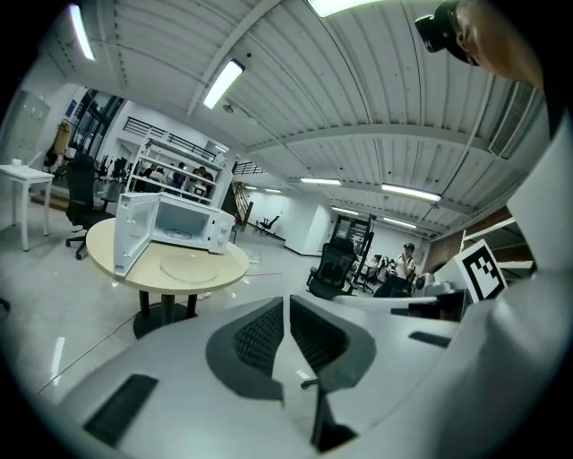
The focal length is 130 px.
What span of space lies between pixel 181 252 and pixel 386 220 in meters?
5.715

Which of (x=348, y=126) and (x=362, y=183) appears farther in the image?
(x=362, y=183)

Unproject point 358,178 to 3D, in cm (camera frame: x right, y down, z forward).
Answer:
(197.7, -137.8, 328.4)

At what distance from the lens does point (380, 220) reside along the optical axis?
4493mm

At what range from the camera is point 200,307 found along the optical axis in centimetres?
112.6

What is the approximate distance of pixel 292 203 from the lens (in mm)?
5529

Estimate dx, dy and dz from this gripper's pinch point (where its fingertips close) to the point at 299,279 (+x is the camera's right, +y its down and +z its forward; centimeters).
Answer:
(30.4, 105.7, 280.9)

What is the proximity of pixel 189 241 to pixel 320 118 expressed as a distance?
96.30 inches

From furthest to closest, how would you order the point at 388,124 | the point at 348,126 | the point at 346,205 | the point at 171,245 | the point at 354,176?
the point at 346,205 > the point at 354,176 > the point at 348,126 > the point at 388,124 > the point at 171,245

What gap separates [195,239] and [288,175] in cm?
468.7

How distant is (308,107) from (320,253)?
520.5 cm

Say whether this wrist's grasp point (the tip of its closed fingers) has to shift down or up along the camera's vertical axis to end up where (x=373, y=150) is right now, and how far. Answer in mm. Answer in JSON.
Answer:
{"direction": "up", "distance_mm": 1515}

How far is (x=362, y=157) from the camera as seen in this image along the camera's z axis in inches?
93.58

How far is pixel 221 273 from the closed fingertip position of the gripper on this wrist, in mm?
581

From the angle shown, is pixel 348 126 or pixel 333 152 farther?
pixel 333 152

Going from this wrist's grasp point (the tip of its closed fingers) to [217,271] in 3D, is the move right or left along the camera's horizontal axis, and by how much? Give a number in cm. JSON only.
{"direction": "left", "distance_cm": 33.2}

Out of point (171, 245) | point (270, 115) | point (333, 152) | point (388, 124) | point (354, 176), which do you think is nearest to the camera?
point (171, 245)

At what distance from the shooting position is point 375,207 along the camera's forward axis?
4.624 metres

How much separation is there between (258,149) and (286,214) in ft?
9.590

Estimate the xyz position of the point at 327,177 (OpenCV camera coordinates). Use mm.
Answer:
(1293, -1634, 3946)

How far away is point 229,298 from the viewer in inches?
57.31

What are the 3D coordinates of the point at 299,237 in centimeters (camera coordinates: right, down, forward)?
(54.5, 29.0, 525.4)

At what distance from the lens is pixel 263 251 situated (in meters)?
4.210

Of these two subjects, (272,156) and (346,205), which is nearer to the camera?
(272,156)

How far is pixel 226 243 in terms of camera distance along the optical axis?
785 millimetres

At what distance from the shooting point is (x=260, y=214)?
5868 mm

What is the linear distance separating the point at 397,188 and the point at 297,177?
132.93 inches
